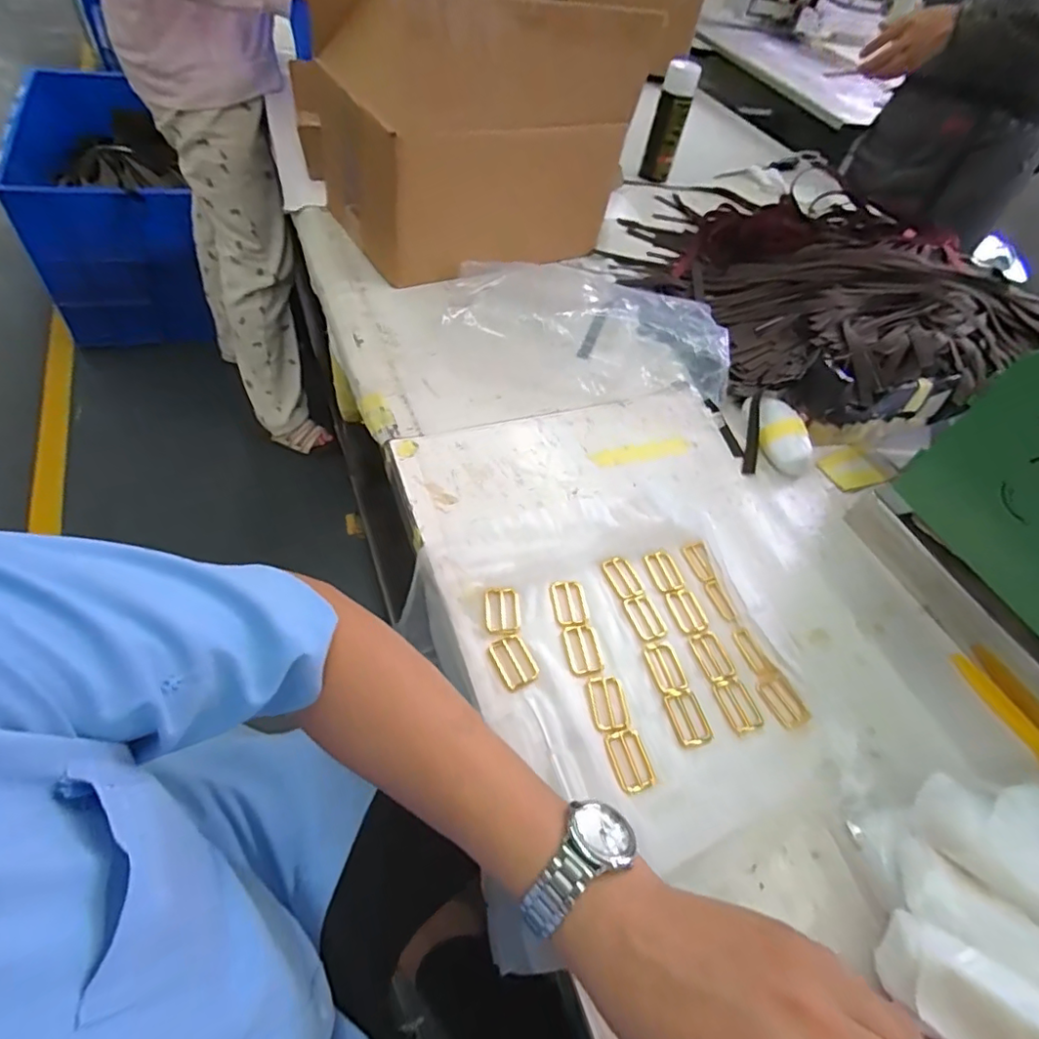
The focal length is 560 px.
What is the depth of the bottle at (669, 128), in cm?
114.2
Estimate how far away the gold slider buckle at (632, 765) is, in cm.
44.0
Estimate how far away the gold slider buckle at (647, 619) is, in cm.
52.8
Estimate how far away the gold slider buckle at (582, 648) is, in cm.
49.5
